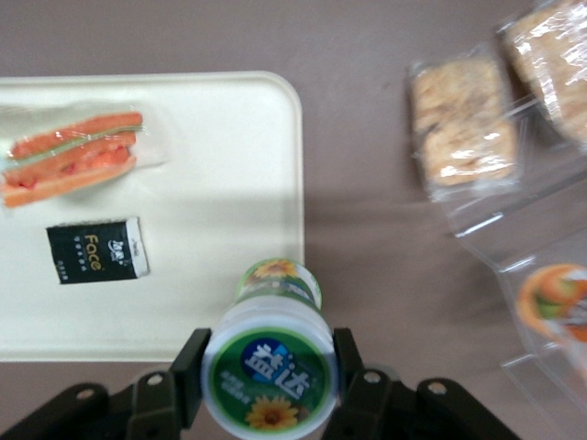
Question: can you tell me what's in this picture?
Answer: a black gripper is holding a white and green canister near a white tray with a wrapped sandwich and a small black packet on it, with clear-wrapped tan food and a clear plastic container off to the right.

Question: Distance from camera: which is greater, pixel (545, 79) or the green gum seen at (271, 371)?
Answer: pixel (545, 79)

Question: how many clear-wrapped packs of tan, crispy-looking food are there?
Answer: there are two of them.

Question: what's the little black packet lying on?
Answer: the white tray

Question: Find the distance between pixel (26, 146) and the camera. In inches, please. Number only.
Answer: 10

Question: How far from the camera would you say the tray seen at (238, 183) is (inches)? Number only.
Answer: 13

